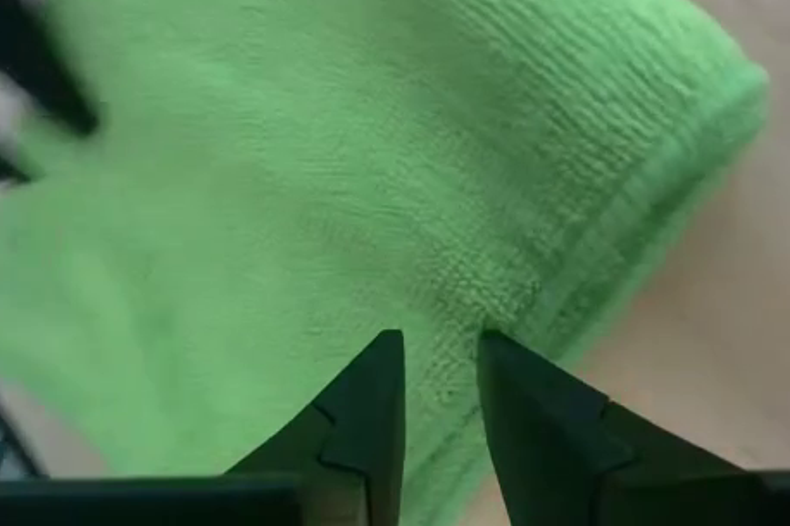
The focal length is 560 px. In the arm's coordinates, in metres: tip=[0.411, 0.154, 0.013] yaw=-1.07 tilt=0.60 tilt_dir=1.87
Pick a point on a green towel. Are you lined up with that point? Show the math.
Green towel: pixel (416, 140)
Going straight down, the gripper lands at: (479, 338)
Error right in the picture ~ -0.016 m
Error up in the picture ~ 0.041 m
Picture right, in the arm's axes = (cos(yaw), sin(yaw)) = (cos(-1.07), sin(-1.07)) = (0.480, -0.877)
Picture up, in the arm's axes = (-sin(yaw), cos(yaw)) = (0.877, 0.480)
Move = error right * picture right + error up * picture up = -0.016 * (0.480, -0.877) + 0.041 * (0.877, 0.480) = (0.028, 0.034) m
New position = tip + move = (0.411, 0.154) + (0.028, 0.034) = (0.439, 0.188) m
Distance to move = sqrt(0.028**2 + 0.034**2) = 0.044 m
Lined up (within 0.02 m)? 0.044 >= 0.02, so no
